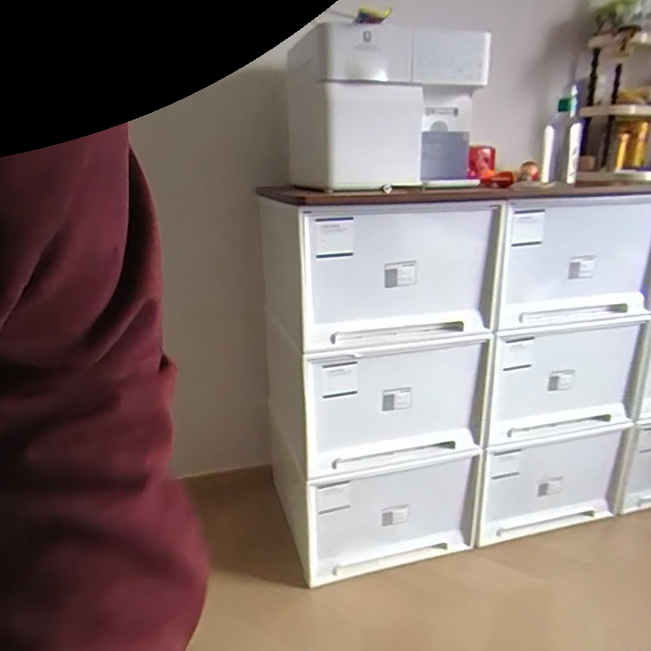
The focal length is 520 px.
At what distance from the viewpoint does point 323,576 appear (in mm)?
1195

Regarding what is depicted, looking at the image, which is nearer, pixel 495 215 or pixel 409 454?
pixel 495 215

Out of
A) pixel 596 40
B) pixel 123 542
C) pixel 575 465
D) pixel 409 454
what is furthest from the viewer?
pixel 596 40

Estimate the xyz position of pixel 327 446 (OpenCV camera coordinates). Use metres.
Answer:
(0.005, 0.256, 1.098)

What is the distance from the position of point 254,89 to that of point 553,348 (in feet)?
3.116

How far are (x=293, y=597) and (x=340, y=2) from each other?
1.270 m

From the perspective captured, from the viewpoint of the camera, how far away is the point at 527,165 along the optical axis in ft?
4.810

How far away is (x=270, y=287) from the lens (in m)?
1.373

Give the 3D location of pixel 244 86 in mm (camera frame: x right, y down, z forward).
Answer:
(-199, -589, 1275)

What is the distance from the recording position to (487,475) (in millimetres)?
1273

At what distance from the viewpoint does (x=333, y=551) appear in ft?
3.870

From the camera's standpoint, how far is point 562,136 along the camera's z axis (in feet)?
3.579

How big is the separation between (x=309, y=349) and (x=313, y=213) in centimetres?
26.3

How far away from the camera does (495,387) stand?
3.912ft

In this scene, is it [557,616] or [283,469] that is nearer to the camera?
[557,616]

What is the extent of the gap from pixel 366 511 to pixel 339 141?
817 mm

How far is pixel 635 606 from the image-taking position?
49.68 inches

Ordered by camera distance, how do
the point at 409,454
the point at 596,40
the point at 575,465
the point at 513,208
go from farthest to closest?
the point at 596,40, the point at 575,465, the point at 409,454, the point at 513,208

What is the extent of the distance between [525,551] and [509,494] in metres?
0.174

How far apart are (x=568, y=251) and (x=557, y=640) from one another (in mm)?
858

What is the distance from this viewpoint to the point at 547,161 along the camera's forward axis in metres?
1.125

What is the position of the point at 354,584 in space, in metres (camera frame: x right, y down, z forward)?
(0.070, 0.619, 1.236)
